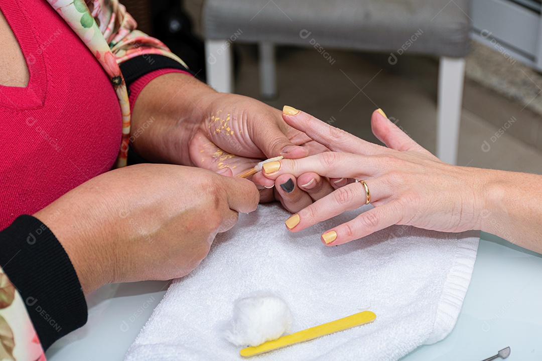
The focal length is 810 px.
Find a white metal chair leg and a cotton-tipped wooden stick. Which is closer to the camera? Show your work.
White metal chair leg: pixel (449, 107), depth ~ 124.8 cm
Cotton-tipped wooden stick: pixel (258, 167), depth ~ 70.5 cm
Depths: 70.5 < 124.8
Answer: cotton-tipped wooden stick
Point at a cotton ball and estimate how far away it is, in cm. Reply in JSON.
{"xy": [258, 319], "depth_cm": 57.2}
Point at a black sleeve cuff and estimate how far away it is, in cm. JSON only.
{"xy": [147, 66], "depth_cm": 77.9}
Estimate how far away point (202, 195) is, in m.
0.62
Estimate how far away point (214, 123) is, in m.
0.74
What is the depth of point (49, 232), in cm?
56.5
